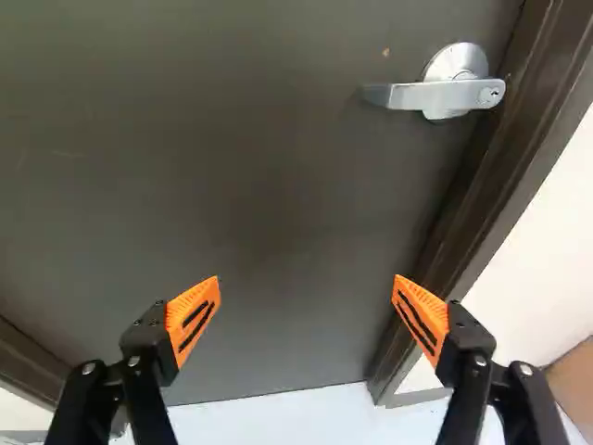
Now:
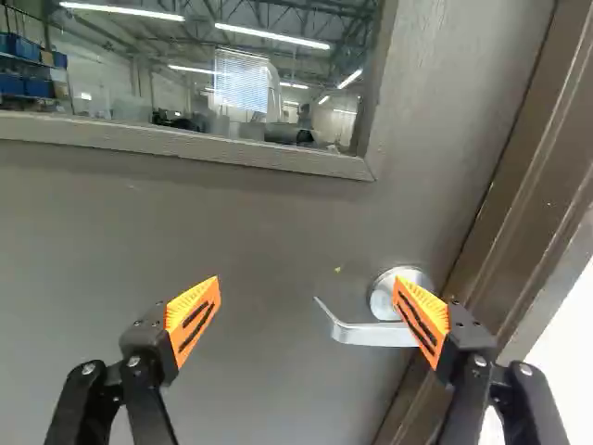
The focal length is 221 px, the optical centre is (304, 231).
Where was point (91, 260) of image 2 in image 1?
[132, 68]
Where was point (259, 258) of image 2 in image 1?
[301, 42]
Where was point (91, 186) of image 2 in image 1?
out of view
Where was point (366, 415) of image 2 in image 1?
[407, 245]
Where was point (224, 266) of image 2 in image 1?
[265, 59]
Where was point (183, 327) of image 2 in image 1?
on the gripper
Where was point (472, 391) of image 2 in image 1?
on the gripper
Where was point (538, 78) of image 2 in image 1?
out of view
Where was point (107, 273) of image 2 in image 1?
[150, 84]
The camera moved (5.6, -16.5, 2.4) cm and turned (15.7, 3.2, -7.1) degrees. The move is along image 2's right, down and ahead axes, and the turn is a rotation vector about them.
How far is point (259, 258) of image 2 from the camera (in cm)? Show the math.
Same point in image 1: (301, 42)
Lens distortion: small
Corrected for the turn = (301, 42) rotated by (-15.7, -3.2, 7.1) degrees = (306, 129)
Disparity in y = 129 − 258 = -129 px
Pixels from centre = 129 − 231 = -102 px
Depth = (focal length × move down − pixels from centre × move ahead) / disparity = (221 × (-16.5) − (-102) × 2.4) / (-129) = (-3646.5 − (-244.8)) / (-129) = -3401.7 / (-129) = 26.4 cm
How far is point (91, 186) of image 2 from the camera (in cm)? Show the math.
Same point in image 1: out of view, so can't triangulate
Depth ≈ 21.6 cm
